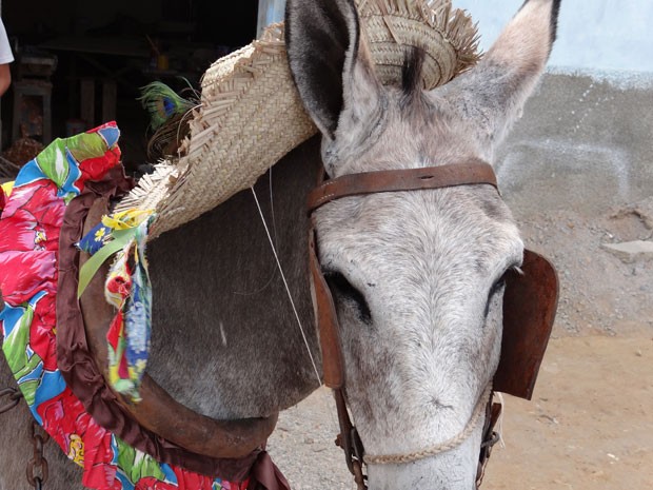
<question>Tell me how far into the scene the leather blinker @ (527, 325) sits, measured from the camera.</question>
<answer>Looks like 1.25 m.</answer>
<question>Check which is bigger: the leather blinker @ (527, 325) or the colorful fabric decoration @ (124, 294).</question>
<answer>I think the colorful fabric decoration.</answer>
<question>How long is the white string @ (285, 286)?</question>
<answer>Around 0.26 m long.</answer>
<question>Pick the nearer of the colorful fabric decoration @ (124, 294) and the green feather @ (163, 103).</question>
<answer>I'd say the colorful fabric decoration.</answer>
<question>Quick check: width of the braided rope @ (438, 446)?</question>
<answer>Close to 0.01 m.</answer>
